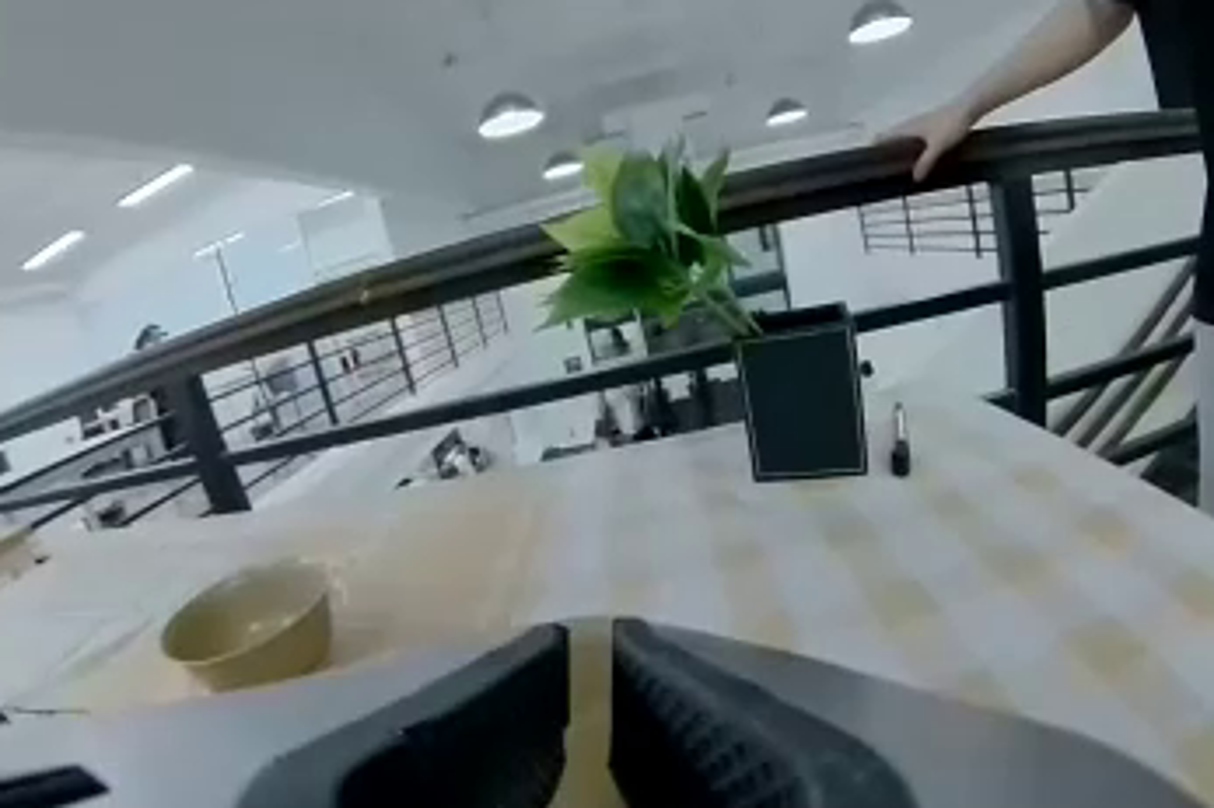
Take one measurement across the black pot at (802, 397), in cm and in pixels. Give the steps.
Physical size ≈ 8.6 cm
Edge pixels: (742, 402), (860, 388)
Size in the image = sqrt((860 - 742)^2 + (402 - 388)^2) = 119 px
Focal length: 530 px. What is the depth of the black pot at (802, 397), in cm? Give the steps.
Distance = focal length * physical size / size in the image = 530 * 8.6 / 119 = 38.3 cm
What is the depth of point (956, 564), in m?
0.239
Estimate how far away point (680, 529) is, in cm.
36.0
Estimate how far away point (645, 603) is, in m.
0.291
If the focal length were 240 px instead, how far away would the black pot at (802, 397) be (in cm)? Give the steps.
Distance = focal length * physical size / size in the image = 240 * 8.6 / 119 = 17.3 cm
